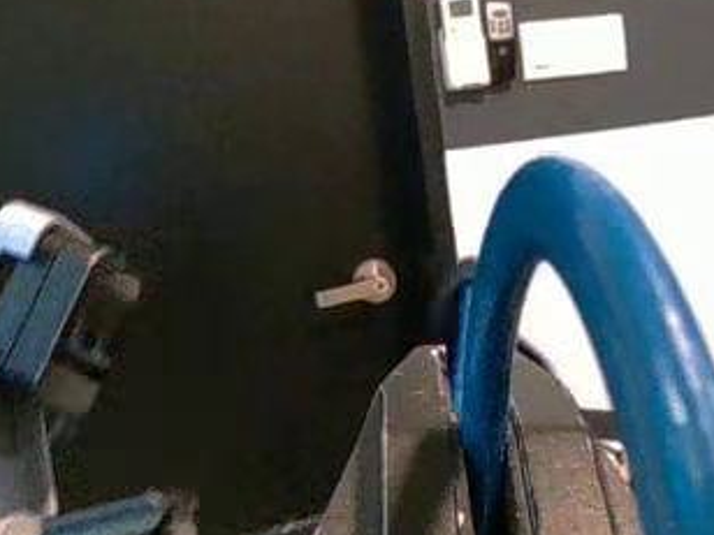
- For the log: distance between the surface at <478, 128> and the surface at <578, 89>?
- Roughly 15.1 centimetres.
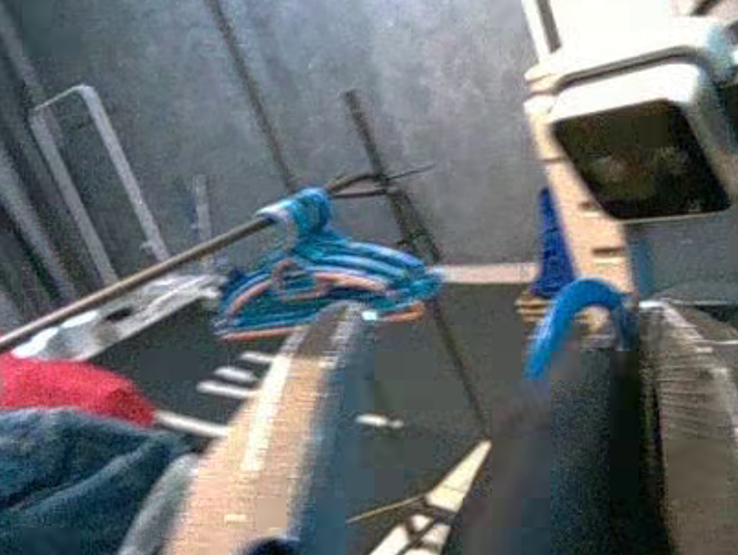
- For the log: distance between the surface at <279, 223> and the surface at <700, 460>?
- Roughly 83.2 centimetres.
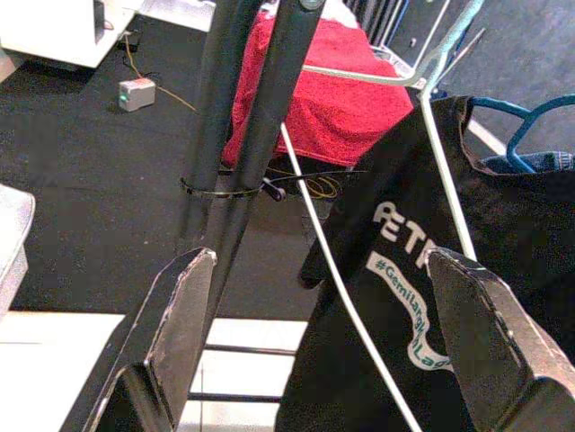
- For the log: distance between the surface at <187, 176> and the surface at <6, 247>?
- Roughly 48.7 centimetres.
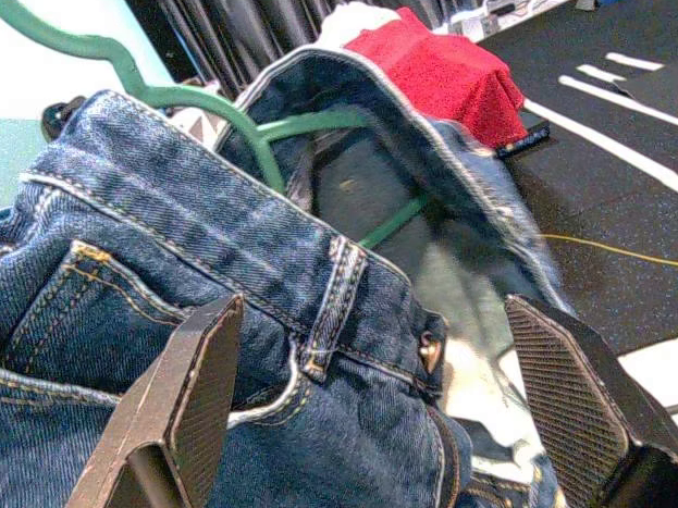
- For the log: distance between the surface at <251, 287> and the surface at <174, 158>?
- Roughly 4.8 centimetres.
